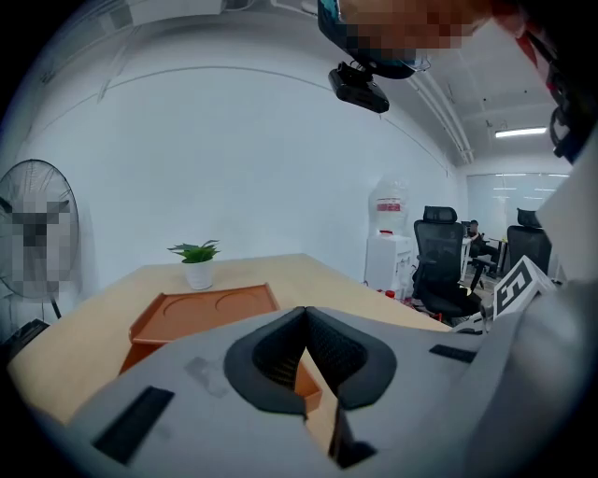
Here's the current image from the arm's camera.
Operator: Checking: how far is the point at 406,159 from my camera right now?
A: 1298mm B: 708mm
Robot: A: 1298mm
Operator: What distance separates the point at 240,259 from the point at 348,142?
A: 1141mm B: 545mm
Robot: A: 1141mm
Operator: What's the spatial distance between the point at 311,110 and the point at 406,159?
A: 328mm B: 643mm C: 1262mm D: 167mm
Robot: C: 1262mm
Operator: Report the point-to-point distance between the point at 296,301 and the point at 329,233.
A: 683mm B: 256mm C: 418mm D: 157mm
Robot: A: 683mm
